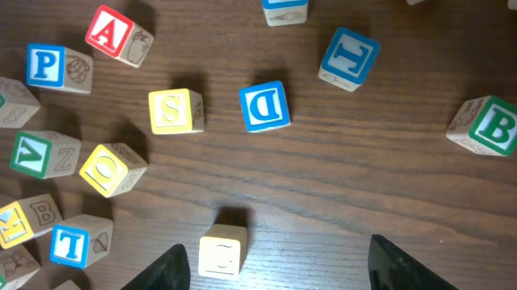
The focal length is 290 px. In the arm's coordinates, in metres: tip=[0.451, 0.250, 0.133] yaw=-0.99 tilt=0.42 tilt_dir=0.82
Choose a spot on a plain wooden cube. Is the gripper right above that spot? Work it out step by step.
Plain wooden cube: pixel (14, 106)
Where the gripper would land: (290, 200)
Gap right in the picture ≈ -0.214 m
Gap up in the picture ≈ 0.073 m
Picture right, in the arm's axes = (cos(yaw), sin(yaw)) = (cos(-0.99), sin(-0.99)) = (0.549, -0.836)
Picture up, in the arm's axes = (-sin(yaw), cos(yaw)) = (0.836, 0.549)
Move = gap right × picture right + gap up × picture up = -0.214 × (0.549, -0.836) + 0.073 × (0.836, 0.549) = (-0.056, 0.219) m
Goal = tip + move = (0.451, 0.250) + (-0.056, 0.219) = (0.395, 0.469) m
Distance to move = √((-0.056)² + 0.219²) = 0.226 m
Lined up (within 0.02 m)? 0.226 ≥ 0.02, so no
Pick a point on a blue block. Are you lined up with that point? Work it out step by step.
Blue block: pixel (262, 98)
Where the gripper would land: (290, 200)
Gap right in the picture ≈ -0.017 m
Gap up in the picture ≈ 0.076 m
Picture right, in the arm's axes = (cos(yaw), sin(yaw)) = (cos(-0.99), sin(-0.99)) = (0.549, -0.836)
Picture up, in the arm's axes = (-sin(yaw), cos(yaw)) = (0.836, 0.549)
Move = gap right × picture right + gap up × picture up = -0.017 × (0.549, -0.836) + 0.076 × (0.836, 0.549) = (0.054, 0.056) m
Goal = tip + move = (0.451, 0.250) + (0.054, 0.056) = (0.505, 0.306) m
Distance to move = √(0.054² + 0.056²) = 0.078 m
Lined up (within 0.02 m)? 0.078 ≥ 0.02, so no
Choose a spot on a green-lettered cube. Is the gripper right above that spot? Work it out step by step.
Green-lettered cube: pixel (490, 125)
Where the gripper would land: (290, 200)
Gap right in the picture ≈ 0.131 m
Gap up in the picture ≈ 0.057 m
Picture right, in the arm's axes = (cos(yaw), sin(yaw)) = (cos(-0.99), sin(-0.99)) = (0.549, -0.836)
Picture up, in the arm's axes = (-sin(yaw), cos(yaw)) = (0.836, 0.549)
Move = gap right × picture right + gap up × picture up = 0.131 × (0.549, -0.836) + 0.057 × (0.836, 0.549) = (0.120, -0.078) m
Goal = tip + move = (0.451, 0.250) + (0.120, -0.078) = (0.571, 0.172) m
Distance to move = √(0.120² + (-0.078)²) = 0.143 m
Lined up (within 0.02 m)? 0.143 ≥ 0.02, so no
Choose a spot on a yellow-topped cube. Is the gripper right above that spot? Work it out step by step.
Yellow-topped cube: pixel (176, 104)
Where the gripper would land: (290, 200)
Gap right in the picture ≈ -0.078 m
Gap up in the picture ≈ 0.072 m
Picture right, in the arm's axes = (cos(yaw), sin(yaw)) = (cos(-0.99), sin(-0.99)) = (0.549, -0.836)
Picture up, in the arm's axes = (-sin(yaw), cos(yaw)) = (0.836, 0.549)
Move = gap right × picture right + gap up × picture up = -0.078 × (0.549, -0.836) + 0.072 × (0.836, 0.549) = (0.017, 0.105) m
Goal = tip + move = (0.451, 0.250) + (0.017, 0.105) = (0.468, 0.355) m
Distance to move = √(0.017² + 0.105²) = 0.106 m
Lined up (within 0.02 m)? 0.106 ≥ 0.02, so no
